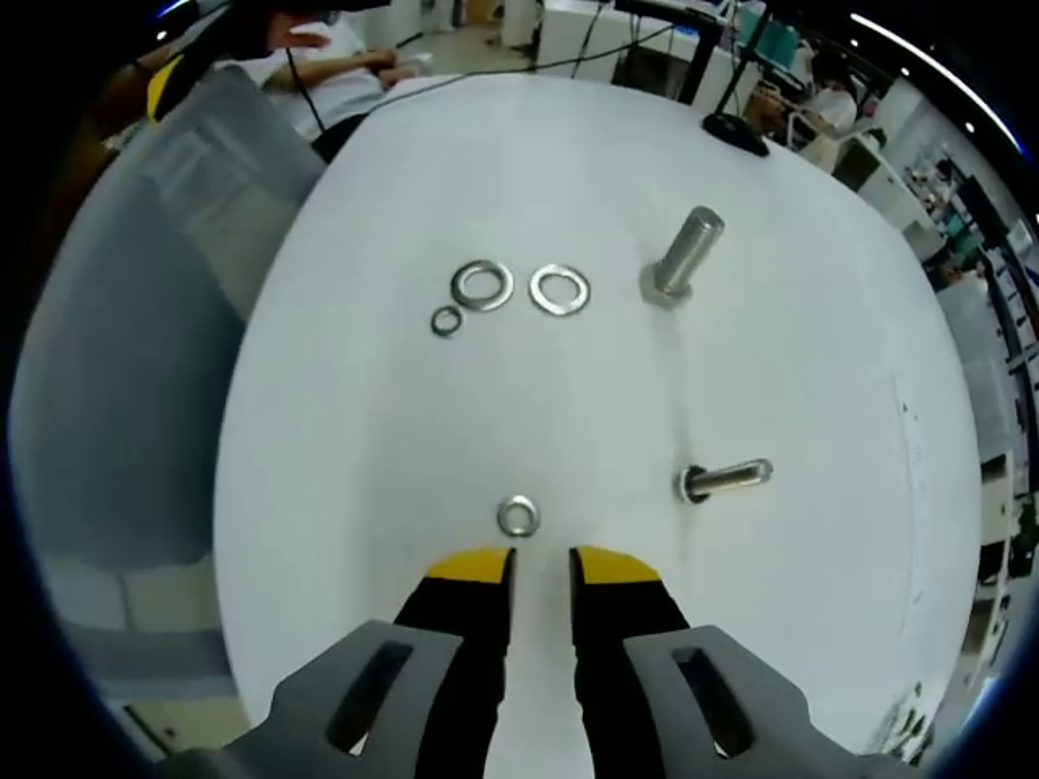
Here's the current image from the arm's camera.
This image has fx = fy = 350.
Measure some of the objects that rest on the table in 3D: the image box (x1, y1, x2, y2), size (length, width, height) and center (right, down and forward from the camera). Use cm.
- silver metal bolt: [675, 459, 773, 503]; [1.6, 1.4, 6.1]; [8.3, 3.8, 12.7] cm

